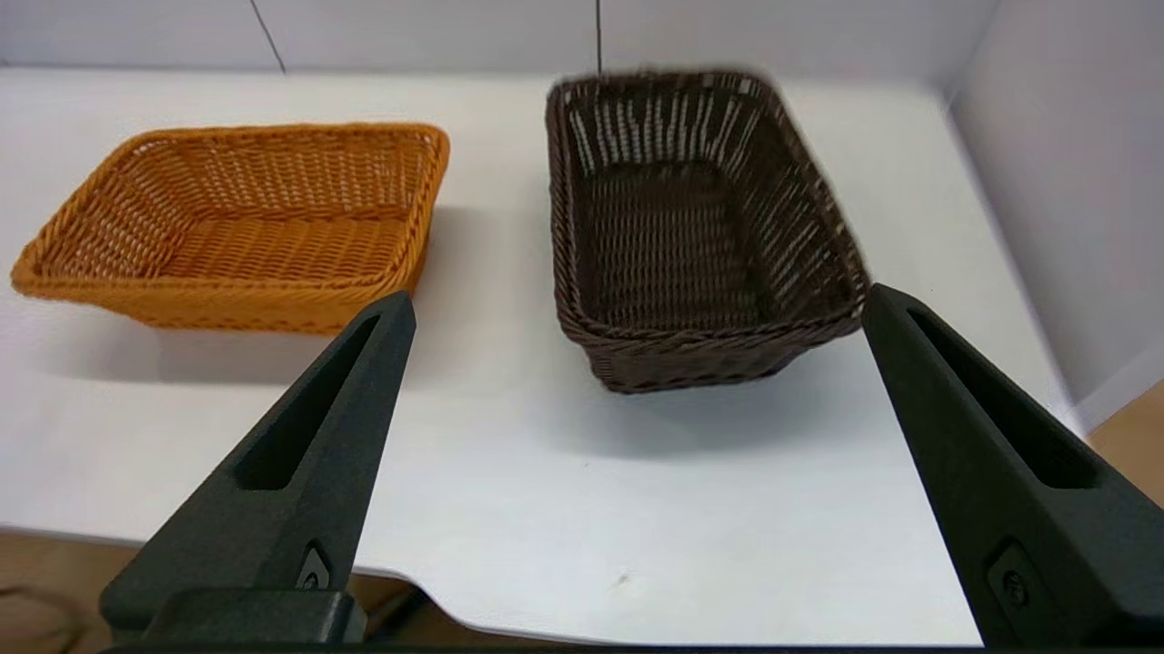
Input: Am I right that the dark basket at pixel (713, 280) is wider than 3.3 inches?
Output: Yep.
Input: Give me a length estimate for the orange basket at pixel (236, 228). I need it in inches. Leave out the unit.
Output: 11.5
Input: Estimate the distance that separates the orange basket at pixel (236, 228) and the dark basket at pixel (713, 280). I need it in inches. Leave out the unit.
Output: 17.3
